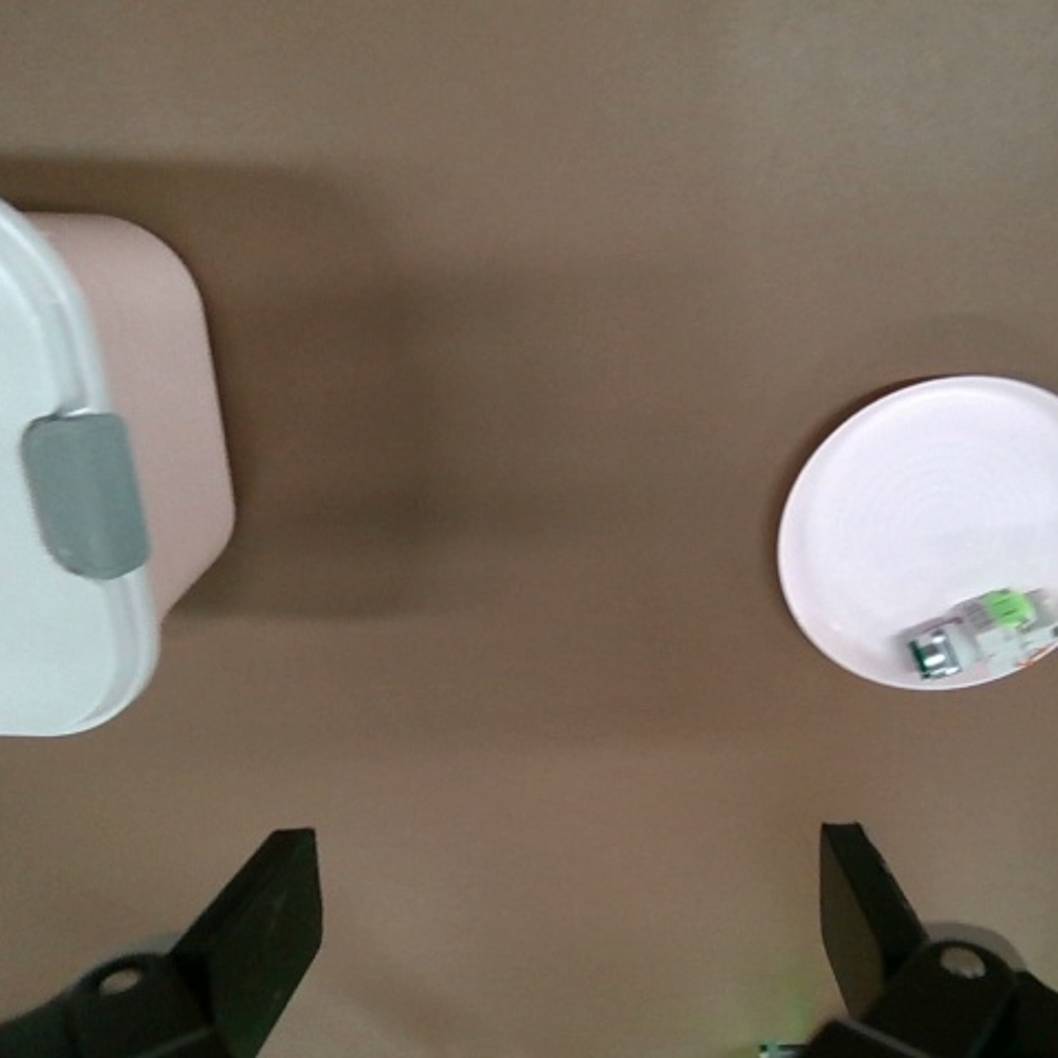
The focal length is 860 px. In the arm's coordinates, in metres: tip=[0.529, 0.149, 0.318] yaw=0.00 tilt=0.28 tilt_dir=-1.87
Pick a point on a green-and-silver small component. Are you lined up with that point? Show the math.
Green-and-silver small component: pixel (986, 629)
Going straight down, the gripper lands at: (649, 422)
Offset right in the picture ≈ 0.186 m
Offset up in the picture ≈ -0.105 m
Picture right, in the arm's axes = (cos(yaw), sin(yaw)) = (cos(0.00), sin(0.00)) = (1.000, 0.000)
Picture up, in the arm's axes = (-sin(yaw), cos(yaw)) = (0.000, 1.000)
Move = offset right × picture right + offset up × picture up = 0.186 × (1.000, 0.000) + (-0.105) × (0.000, 1.000) = (0.186, -0.105) m
Target = tip + move = (0.529, 0.149) + (0.186, -0.105) = (0.715, 0.044) m
Distance to move = √(0.186² + (-0.105)²) = 0.214 m
Lined up (within 0.02 m)? 0.214 ≥ 0.02, so no
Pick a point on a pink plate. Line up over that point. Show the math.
Pink plate: pixel (955, 508)
Going straight down, the gripper lands at: (649, 422)
Offset right in the picture ≈ 0.169 m
Offset up in the picture ≈ -0.046 m
Picture right, in the arm's axes = (cos(yaw), sin(yaw)) = (cos(0.00), sin(0.00)) = (1.000, 0.000)
Picture up, in the arm's axes = (-sin(yaw), cos(yaw)) = (0.000, 1.000)
Move = offset right × picture right + offset up × picture up = 0.169 × (1.000, 0.000) + (-0.046) × (0.000, 1.000) = (0.169, -0.046) m
Target = tip + move = (0.529, 0.149) + (0.169, -0.046) = (0.698, 0.103) m
Distance to move = √(0.169² + (-0.046)²) = 0.175 m
Already lined up (within 0.02 m)? 0.175 ≥ 0.02, so no
